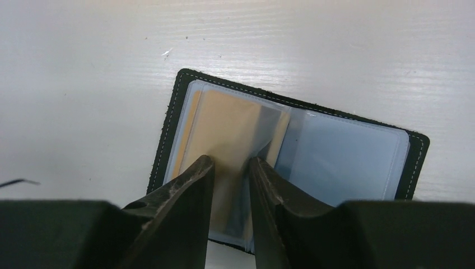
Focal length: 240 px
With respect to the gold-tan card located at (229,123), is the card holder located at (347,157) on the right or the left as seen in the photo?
right
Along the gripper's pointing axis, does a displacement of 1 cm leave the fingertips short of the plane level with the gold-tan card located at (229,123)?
yep
